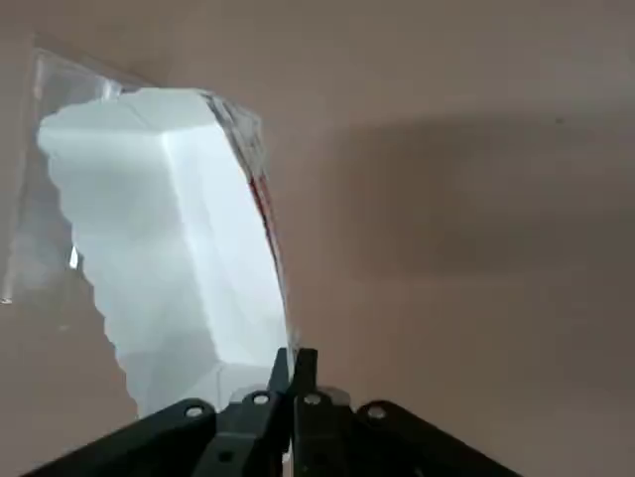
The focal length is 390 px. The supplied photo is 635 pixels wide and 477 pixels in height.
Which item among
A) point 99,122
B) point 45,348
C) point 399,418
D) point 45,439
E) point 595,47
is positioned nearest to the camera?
point 399,418

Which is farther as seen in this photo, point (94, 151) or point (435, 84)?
point (435, 84)

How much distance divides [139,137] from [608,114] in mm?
344

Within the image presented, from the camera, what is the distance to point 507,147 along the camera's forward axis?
32.3cm

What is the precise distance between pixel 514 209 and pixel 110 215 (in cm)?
31.1

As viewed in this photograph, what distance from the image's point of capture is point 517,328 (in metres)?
0.362

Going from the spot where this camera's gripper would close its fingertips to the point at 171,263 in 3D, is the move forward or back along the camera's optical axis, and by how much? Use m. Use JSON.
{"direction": "forward", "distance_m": 0.029}

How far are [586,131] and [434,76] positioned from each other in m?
0.132

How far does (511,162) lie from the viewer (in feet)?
1.067

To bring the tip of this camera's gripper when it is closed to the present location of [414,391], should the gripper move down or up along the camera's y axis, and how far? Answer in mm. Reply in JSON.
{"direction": "down", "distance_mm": 101}

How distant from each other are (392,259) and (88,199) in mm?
261

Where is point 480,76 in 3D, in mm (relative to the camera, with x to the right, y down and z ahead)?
(132, -137, 312)

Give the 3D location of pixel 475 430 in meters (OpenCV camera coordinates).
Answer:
(0.162, 0.194, 0.396)

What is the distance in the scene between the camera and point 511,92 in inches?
12.27

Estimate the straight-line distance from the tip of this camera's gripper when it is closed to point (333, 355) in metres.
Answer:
0.253

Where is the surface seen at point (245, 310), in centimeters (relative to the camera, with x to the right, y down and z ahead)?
(-3.5, 3.1, 18.1)

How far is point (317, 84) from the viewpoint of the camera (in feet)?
1.095

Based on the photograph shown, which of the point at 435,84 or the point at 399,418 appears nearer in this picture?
the point at 399,418

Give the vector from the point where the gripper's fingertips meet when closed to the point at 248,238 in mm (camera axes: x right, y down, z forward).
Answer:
(-23, -53, 15)

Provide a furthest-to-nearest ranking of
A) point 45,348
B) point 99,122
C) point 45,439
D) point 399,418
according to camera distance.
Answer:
1. point 45,439
2. point 45,348
3. point 99,122
4. point 399,418

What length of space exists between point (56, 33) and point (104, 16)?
0.174 ft

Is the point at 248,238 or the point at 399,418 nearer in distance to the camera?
the point at 399,418

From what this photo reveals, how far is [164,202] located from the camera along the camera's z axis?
0.588 feet

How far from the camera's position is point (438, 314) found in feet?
1.216

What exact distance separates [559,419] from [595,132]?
10.79 inches

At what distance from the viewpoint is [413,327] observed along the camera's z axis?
0.378 m

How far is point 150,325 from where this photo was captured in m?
0.185
